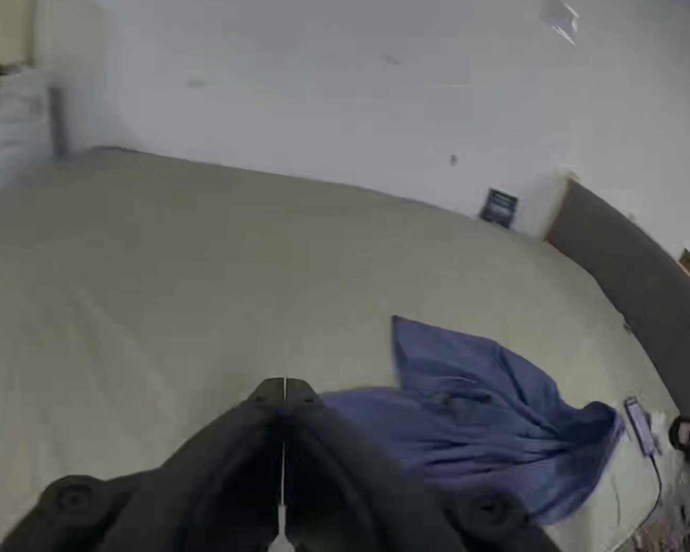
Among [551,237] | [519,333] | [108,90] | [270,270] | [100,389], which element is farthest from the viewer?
[551,237]

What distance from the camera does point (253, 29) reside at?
0.71 meters

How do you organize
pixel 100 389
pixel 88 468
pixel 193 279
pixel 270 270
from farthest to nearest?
pixel 270 270
pixel 193 279
pixel 100 389
pixel 88 468

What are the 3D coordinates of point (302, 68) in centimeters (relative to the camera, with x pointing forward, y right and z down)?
(81.2, -11.3, -67.8)

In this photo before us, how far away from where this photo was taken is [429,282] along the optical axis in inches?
25.71

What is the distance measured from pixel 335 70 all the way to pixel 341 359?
893 mm

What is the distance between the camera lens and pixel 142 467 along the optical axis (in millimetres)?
215

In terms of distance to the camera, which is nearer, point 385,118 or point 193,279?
point 193,279

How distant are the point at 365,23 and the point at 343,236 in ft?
2.37

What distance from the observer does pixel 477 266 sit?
2.587 feet

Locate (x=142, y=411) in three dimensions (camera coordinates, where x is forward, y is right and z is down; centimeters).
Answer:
(26.0, -21.9, 15.9)

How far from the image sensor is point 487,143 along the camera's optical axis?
1.04 m

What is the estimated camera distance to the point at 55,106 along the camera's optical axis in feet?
2.19

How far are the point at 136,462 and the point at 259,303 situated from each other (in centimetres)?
29.4

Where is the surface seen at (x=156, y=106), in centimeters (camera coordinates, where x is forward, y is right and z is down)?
(79.8, -65.0, -61.0)

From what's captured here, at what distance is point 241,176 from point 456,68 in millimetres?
849

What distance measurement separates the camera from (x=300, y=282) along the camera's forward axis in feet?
1.73

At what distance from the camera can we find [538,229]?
4.234 feet

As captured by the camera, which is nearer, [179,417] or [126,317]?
[179,417]

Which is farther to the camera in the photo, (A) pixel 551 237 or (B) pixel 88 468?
(A) pixel 551 237

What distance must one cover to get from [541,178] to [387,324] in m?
1.17

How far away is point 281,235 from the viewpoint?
2.086 feet

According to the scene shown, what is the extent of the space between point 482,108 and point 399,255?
74.2 cm
